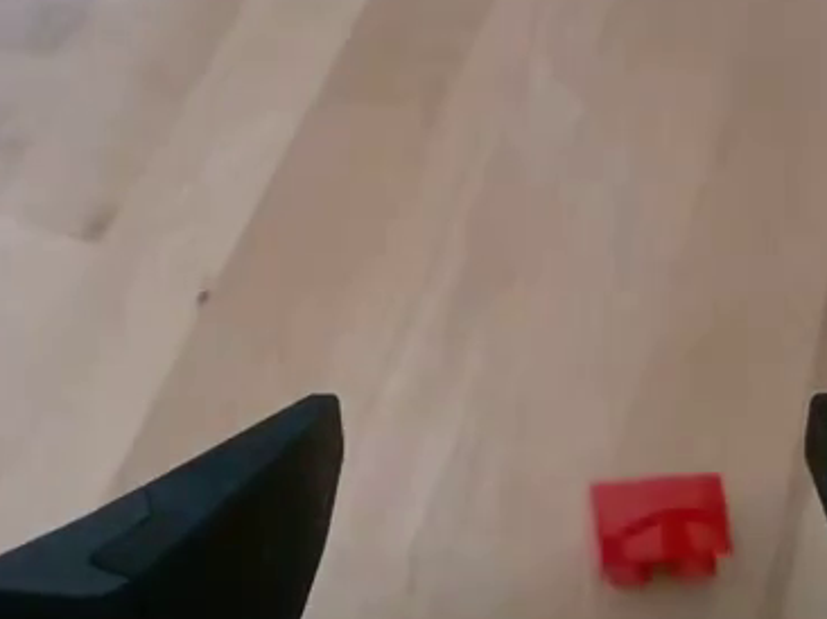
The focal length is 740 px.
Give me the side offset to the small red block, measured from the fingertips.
It's 32 mm to the right.
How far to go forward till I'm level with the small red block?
About 67 mm along the axis.
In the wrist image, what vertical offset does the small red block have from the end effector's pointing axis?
You need 64 mm down.
